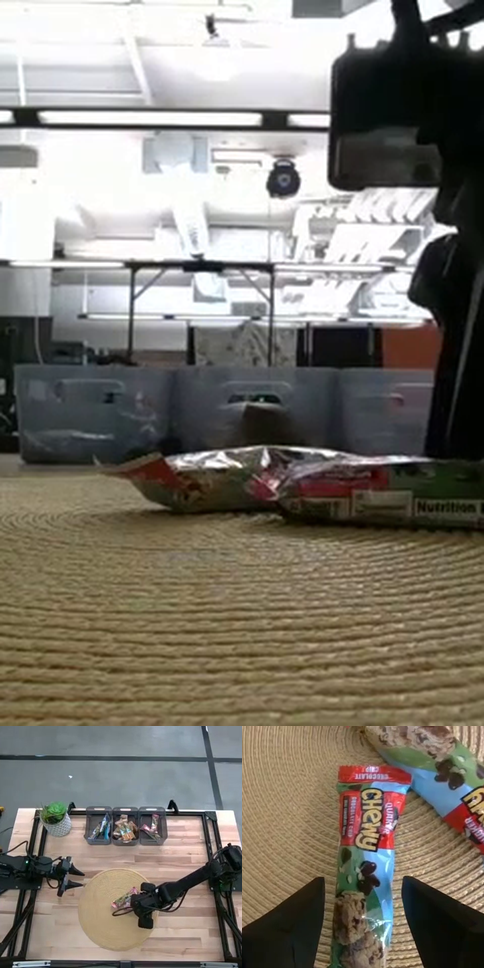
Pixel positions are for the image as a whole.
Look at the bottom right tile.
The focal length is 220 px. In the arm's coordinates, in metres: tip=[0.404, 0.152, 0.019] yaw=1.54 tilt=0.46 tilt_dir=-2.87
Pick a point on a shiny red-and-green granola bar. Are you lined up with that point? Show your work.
Shiny red-and-green granola bar: at (364, 871)
Where the gripper would land: (363, 884)
Offset right in the picture ≈ 0.000 m
Offset up in the picture ≈ 0.007 m
Picture right, in the arm's axes = (cos(yaw), sin(yaw)) = (cos(1.54), sin(1.54)) = (0.031, 1.000)
Picture up, in the arm's axes = (-sin(yaw), cos(yaw)) = (-1.000, 0.031)
Move = offset right × picture right + offset up × picture up = 0.000 × (0.031, 1.000) + 0.007 × (-1.000, 0.031) = (-0.007, 0.000) m
Target = tip + move = (0.404, 0.152) + (-0.007, 0.000) = (0.397, 0.152) m
Distance to move = √((-0.007)² + 0.000²) = 0.007 m
Lined up (within 0.02 m)? 0.007 < 0.02, so yes
